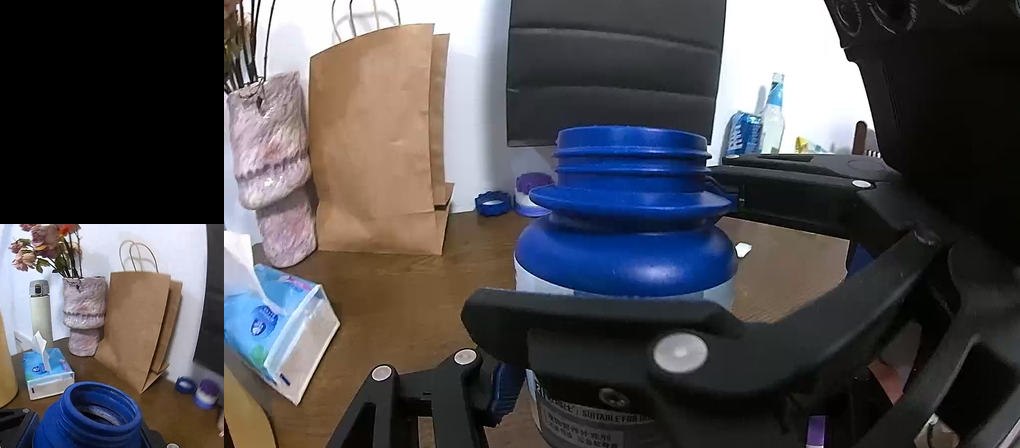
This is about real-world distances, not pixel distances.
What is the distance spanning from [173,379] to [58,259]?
1.461 ft

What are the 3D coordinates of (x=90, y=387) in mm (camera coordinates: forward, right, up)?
(98, -12, -30)

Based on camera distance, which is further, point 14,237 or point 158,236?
point 14,237

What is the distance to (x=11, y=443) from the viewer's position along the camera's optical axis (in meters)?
0.064

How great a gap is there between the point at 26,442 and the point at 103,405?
5.2 cm

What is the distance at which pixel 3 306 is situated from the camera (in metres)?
1.231

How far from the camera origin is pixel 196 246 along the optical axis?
317 mm

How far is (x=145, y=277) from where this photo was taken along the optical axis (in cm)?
36.1

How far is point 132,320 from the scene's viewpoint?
40.1cm

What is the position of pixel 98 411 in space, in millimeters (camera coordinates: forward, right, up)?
(101, -8, -47)

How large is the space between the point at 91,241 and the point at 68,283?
18.4 centimetres

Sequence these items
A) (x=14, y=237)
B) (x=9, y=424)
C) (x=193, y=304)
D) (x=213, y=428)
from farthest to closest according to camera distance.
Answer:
1. (x=14, y=237)
2. (x=193, y=304)
3. (x=213, y=428)
4. (x=9, y=424)

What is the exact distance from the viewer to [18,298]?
0.988 meters

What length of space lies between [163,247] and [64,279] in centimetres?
27.0

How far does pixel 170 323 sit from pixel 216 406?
22.9 centimetres

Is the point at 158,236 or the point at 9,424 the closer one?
the point at 9,424

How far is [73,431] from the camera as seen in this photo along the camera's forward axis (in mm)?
66

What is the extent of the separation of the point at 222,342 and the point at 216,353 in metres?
0.022

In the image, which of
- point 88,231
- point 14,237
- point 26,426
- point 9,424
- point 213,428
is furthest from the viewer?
point 14,237

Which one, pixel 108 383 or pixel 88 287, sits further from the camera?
pixel 88 287

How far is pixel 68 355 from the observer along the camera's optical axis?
521mm

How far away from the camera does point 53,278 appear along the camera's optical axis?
687 millimetres

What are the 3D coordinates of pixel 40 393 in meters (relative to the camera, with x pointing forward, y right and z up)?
(0.322, -0.147, -0.117)
